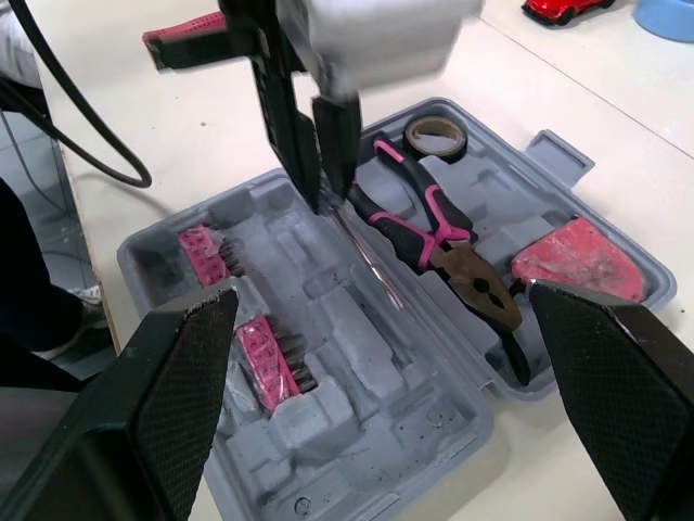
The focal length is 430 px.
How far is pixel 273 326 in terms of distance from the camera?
0.223m

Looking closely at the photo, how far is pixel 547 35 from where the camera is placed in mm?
392

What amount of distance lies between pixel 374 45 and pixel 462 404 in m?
0.154

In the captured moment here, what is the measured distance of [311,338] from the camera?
0.222 m

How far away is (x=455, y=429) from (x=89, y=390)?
16.3 cm

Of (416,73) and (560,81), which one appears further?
(560,81)

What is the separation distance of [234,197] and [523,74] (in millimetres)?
263

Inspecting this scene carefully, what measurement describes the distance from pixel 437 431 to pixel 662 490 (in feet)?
0.444

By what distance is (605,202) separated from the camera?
269 mm

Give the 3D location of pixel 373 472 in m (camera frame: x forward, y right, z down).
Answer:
(0.186, 0.012, 0.092)

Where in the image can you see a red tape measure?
(575, 255)

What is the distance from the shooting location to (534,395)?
0.189 metres

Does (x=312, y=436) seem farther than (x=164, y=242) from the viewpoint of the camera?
No

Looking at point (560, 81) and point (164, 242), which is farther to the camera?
point (560, 81)

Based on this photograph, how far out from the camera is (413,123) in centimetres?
30.5

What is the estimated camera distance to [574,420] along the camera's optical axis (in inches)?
3.32

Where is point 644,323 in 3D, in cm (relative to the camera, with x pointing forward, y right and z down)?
(7.1, 5.0, 1.0)

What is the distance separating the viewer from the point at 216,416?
0.085 m
